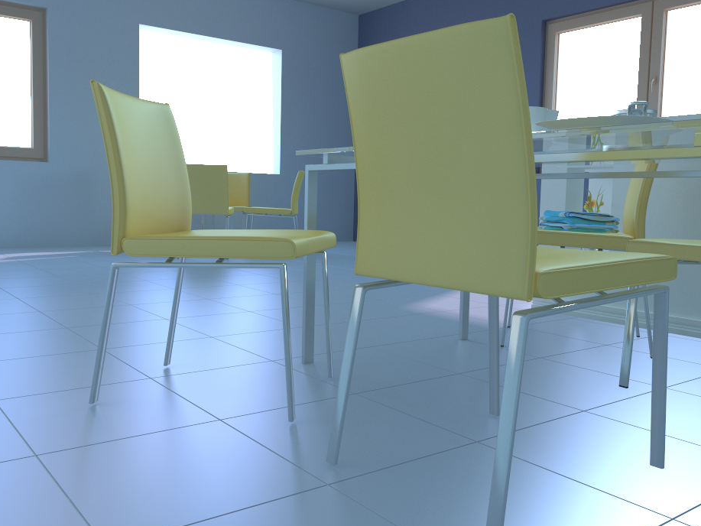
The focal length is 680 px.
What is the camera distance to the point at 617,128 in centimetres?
108

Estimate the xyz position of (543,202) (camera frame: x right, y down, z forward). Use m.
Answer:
(0.84, -0.27, 2.95)

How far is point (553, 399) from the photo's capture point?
5.29 feet

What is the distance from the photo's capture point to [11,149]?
555 centimetres

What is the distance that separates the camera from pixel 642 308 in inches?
102

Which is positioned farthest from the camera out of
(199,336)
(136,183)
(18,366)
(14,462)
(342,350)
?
(199,336)

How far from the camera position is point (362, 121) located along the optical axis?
1.10 meters

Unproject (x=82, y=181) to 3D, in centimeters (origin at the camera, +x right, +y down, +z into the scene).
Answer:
(-231, -70, 586)

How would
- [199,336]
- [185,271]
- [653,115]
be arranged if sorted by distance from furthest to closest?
[185,271] > [199,336] > [653,115]

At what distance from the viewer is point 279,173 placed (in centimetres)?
704

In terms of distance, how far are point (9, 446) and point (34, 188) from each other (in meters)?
4.92

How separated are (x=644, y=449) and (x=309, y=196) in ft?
3.39

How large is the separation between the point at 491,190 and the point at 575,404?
2.76 feet

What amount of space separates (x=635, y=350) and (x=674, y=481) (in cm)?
111

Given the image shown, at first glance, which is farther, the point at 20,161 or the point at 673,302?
the point at 20,161

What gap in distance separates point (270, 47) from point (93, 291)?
431 centimetres

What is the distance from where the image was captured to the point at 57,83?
18.6 feet

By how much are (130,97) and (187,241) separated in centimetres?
43

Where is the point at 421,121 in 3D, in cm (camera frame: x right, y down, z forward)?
(10, -21, 99)

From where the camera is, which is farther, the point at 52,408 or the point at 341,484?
the point at 52,408

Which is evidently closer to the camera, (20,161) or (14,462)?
(14,462)

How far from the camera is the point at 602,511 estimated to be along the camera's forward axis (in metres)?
1.03

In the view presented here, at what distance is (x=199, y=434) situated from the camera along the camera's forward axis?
1322 millimetres
